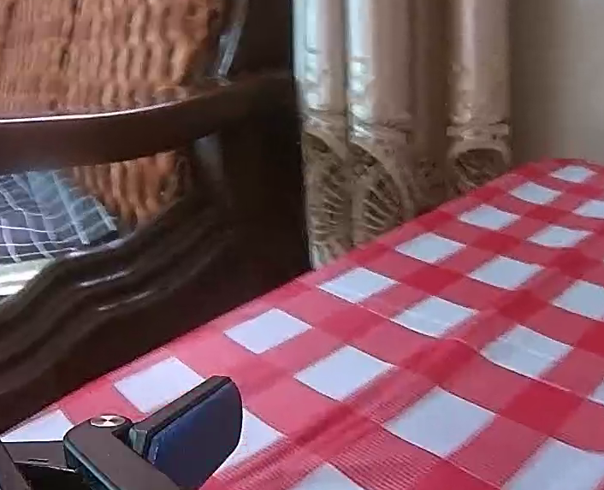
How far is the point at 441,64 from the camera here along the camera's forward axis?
580 mm

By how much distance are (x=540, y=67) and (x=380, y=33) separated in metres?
0.17

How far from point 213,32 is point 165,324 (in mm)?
325

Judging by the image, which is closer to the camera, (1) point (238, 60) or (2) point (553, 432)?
(2) point (553, 432)

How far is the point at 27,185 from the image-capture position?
99.3 centimetres

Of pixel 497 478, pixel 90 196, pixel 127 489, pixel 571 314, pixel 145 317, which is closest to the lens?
pixel 127 489

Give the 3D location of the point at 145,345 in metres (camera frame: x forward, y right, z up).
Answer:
(0.659, -0.169, -0.105)

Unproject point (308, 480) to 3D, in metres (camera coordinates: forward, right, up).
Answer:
(0.220, 0.000, -0.084)

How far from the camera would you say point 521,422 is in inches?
9.14

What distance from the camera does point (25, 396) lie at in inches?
22.44

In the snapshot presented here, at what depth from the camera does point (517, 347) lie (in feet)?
0.92

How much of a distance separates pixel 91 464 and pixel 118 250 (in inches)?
24.10

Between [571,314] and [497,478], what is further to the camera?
[571,314]

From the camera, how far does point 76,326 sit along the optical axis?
2.032 feet

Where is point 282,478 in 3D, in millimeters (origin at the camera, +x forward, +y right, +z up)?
(222, -10, -84)

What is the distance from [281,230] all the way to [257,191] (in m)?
0.05

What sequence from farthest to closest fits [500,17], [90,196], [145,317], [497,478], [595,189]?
[90,196]
[145,317]
[500,17]
[595,189]
[497,478]

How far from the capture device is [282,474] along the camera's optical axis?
0.735 ft

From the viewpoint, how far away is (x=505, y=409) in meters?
0.24

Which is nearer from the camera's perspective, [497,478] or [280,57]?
[497,478]

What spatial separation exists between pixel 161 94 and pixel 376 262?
1.500ft

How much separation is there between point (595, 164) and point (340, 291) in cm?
35.3

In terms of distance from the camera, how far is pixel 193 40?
707 mm
